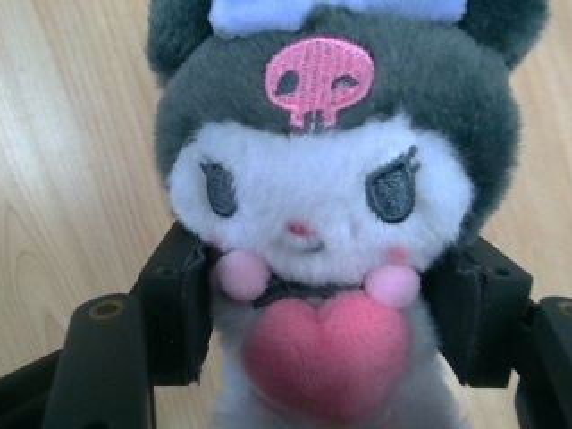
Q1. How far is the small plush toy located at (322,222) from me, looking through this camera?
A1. 2.9 inches.

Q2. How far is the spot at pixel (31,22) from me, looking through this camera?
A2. 9.1 inches.

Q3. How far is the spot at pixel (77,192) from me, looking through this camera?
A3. 9.4 inches.

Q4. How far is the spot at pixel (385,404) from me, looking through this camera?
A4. 2.9 inches.

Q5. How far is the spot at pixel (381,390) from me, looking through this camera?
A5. 2.8 inches.

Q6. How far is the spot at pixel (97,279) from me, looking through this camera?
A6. 9.5 inches.

